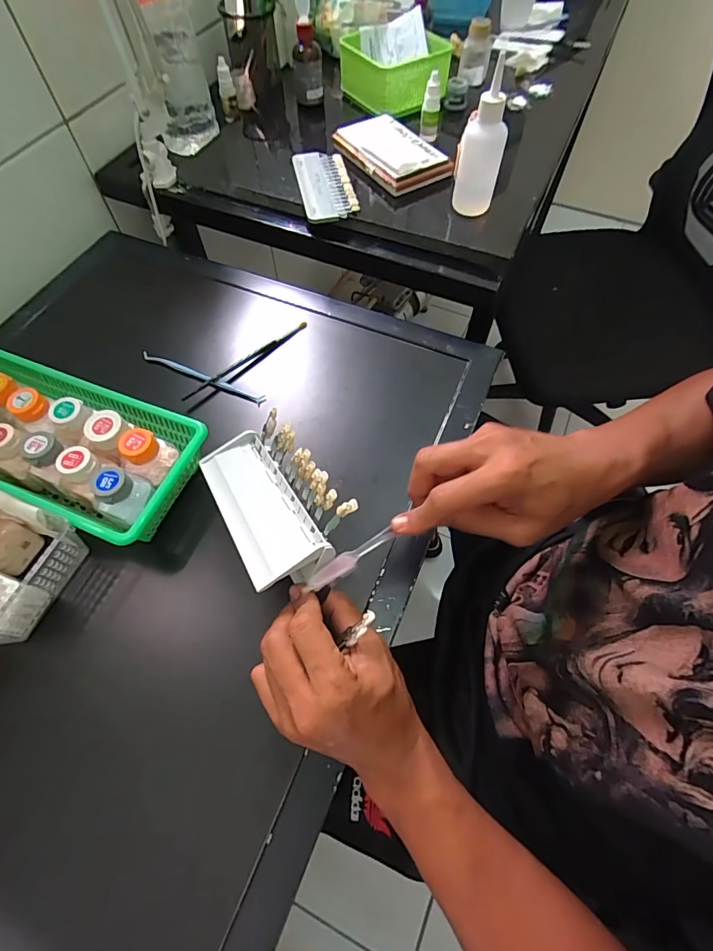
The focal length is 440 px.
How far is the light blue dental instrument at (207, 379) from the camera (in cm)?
51.1
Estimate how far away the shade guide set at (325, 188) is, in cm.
57.2
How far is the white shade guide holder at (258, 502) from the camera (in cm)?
36.9
